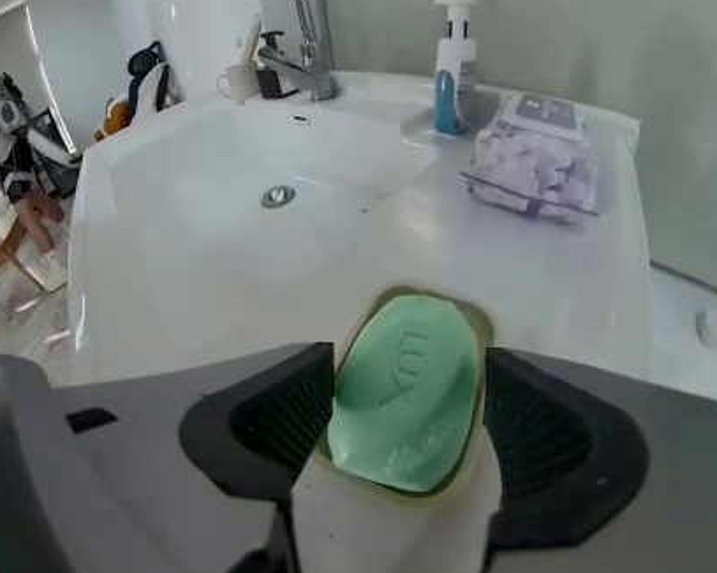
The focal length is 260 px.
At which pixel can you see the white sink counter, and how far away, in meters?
(576, 279), 0.142 meters

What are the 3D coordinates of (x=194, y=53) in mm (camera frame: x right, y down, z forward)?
(-730, -892, 768)

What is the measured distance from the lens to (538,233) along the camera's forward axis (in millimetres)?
169

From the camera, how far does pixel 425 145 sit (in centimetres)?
28.3

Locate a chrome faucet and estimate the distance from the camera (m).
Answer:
[321, 83], 0.380 m

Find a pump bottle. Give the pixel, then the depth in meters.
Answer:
(450,67), 0.222 meters

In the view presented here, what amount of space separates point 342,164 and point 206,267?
0.276 metres

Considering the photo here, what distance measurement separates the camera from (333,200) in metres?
0.434

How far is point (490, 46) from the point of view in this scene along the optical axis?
1.120 ft

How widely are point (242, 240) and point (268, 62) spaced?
290 millimetres

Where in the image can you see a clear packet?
(536, 161)

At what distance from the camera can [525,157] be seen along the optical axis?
145 mm

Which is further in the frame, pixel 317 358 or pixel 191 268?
pixel 191 268

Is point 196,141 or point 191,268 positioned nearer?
point 191,268

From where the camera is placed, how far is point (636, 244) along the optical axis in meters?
0.135

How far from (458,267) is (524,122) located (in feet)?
0.404

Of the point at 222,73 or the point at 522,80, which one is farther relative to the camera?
the point at 222,73

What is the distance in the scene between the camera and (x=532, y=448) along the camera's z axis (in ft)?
0.218

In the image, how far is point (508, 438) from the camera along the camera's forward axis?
0.263 ft

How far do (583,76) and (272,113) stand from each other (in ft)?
2.024

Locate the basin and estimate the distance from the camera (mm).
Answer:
[189,235], 456 mm

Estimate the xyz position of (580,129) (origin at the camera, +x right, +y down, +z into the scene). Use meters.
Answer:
(0.171, -0.114, 0.138)
